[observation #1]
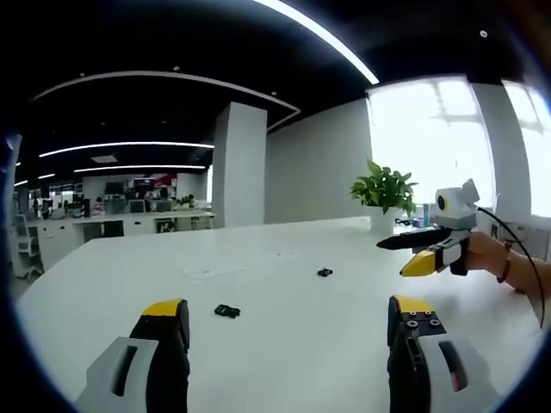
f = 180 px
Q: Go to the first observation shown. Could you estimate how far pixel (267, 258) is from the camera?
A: 0.45 meters
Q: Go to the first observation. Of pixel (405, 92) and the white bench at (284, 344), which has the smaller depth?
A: the white bench at (284, 344)
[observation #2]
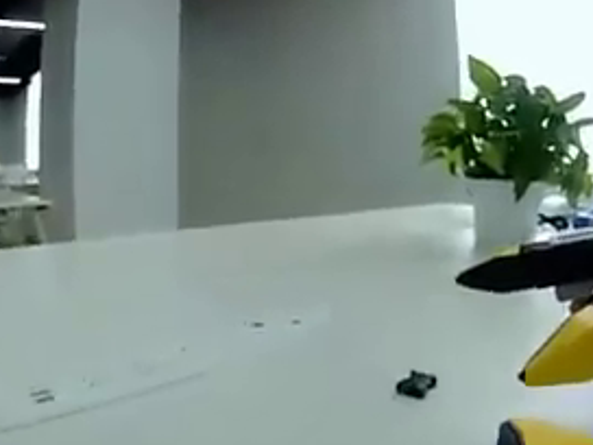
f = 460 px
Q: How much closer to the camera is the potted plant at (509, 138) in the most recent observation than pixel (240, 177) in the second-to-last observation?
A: 1.84 meters
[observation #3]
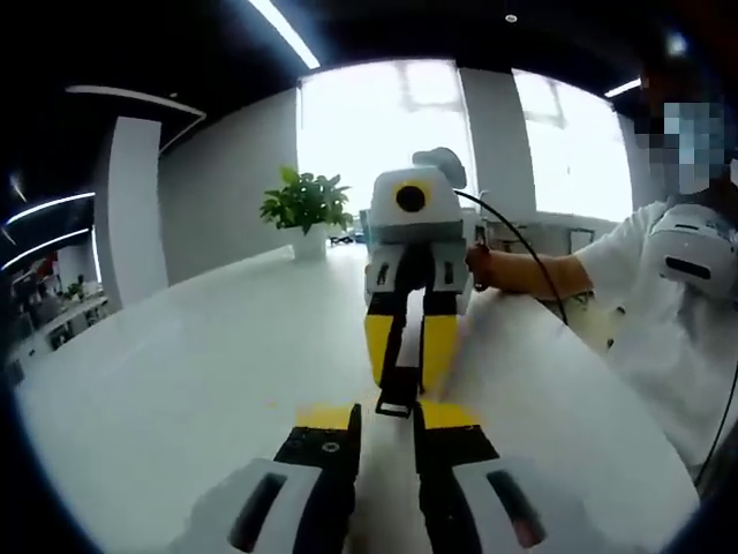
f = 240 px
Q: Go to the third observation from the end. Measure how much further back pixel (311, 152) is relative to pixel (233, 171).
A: 0.48 meters
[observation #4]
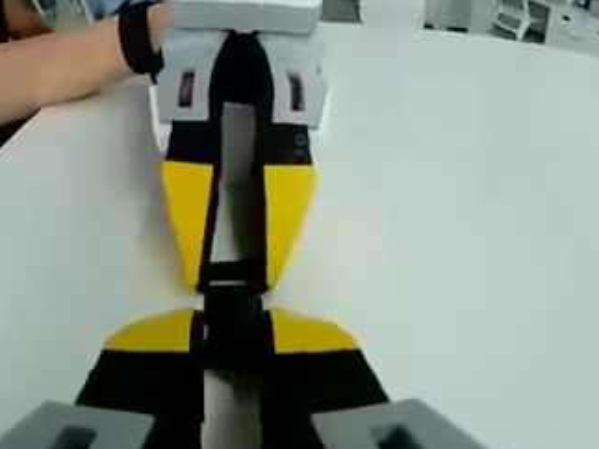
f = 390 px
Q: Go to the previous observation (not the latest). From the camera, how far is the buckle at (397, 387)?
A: 0.13 meters
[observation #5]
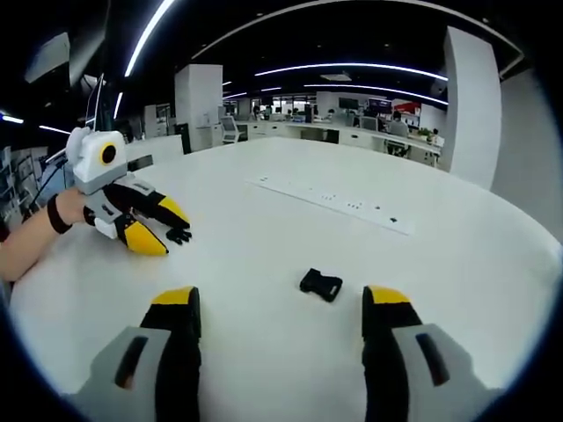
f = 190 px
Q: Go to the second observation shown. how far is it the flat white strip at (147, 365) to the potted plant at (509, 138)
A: 0.73 meters
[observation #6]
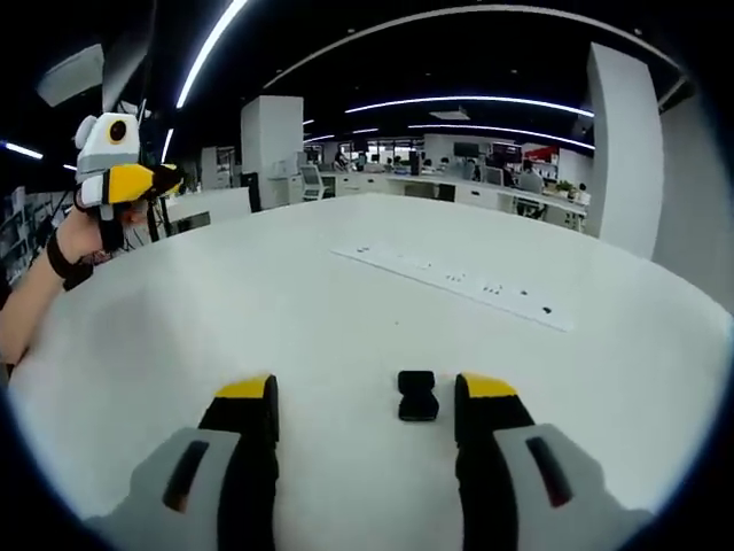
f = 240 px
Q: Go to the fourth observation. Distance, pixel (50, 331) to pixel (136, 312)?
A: 0.03 meters
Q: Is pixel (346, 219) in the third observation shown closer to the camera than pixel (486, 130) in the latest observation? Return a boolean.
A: true
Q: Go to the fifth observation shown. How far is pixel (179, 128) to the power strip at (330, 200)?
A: 4.97 meters
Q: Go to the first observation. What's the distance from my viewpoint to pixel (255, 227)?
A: 0.97 meters
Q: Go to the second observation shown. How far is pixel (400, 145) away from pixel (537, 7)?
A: 1.12 meters
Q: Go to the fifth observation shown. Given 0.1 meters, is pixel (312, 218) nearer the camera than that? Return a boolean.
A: false
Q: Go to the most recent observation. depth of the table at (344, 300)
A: 0.21 meters
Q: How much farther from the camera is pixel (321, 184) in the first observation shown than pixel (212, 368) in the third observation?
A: 2.70 meters
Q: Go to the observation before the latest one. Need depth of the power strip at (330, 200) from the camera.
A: 0.26 meters
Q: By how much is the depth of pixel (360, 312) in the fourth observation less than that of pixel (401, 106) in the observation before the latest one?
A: 3.74 meters
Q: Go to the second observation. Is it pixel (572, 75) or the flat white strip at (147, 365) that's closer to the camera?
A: the flat white strip at (147, 365)
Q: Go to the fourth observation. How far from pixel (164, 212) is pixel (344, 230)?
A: 0.09 meters
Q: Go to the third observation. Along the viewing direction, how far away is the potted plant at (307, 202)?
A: 0.83 meters
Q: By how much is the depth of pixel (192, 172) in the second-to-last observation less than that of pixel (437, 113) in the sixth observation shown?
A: 3.86 meters
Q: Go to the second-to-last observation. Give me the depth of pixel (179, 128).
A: 3.92 meters
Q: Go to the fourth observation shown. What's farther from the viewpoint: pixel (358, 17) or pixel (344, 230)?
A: pixel (358, 17)
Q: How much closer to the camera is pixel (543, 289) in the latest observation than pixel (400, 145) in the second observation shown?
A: 2.33 meters
